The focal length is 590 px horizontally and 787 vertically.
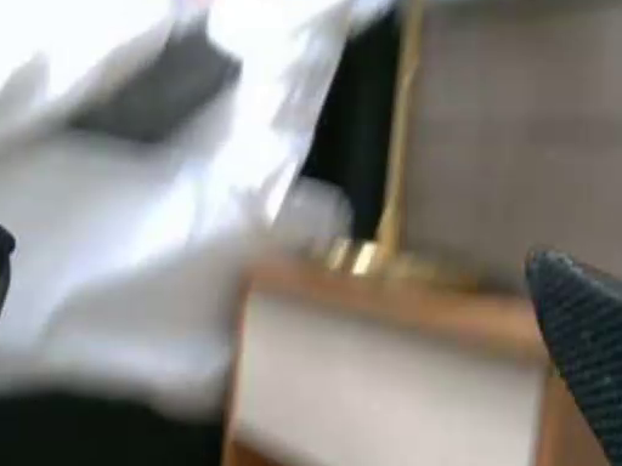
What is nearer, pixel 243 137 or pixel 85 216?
pixel 85 216

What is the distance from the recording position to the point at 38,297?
574 millimetres

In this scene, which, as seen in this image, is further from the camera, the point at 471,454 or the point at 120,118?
the point at 120,118

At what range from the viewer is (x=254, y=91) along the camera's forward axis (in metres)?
0.888

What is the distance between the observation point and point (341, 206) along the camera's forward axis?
0.979 metres

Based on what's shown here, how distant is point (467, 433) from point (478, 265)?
373mm

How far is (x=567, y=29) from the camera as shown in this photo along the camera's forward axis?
83.8 centimetres

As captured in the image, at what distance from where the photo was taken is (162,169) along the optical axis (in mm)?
717

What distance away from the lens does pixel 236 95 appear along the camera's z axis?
883 mm

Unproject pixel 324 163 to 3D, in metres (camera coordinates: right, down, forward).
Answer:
(0.020, -0.089, 1.030)

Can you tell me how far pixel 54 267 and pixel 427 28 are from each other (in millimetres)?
643

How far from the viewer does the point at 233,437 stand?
0.760m

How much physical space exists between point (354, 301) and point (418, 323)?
75mm

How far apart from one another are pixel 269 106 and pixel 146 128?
184 millimetres

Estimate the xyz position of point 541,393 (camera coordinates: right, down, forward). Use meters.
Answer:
(0.190, 0.102, 0.521)

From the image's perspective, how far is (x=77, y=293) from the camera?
23.91 inches

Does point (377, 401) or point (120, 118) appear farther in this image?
point (120, 118)

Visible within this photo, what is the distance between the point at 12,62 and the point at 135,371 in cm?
28.5

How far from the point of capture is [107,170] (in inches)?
25.88

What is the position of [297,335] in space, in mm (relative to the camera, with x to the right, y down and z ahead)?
(-18, 90, 694)

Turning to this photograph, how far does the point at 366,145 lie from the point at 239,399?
40.8 centimetres
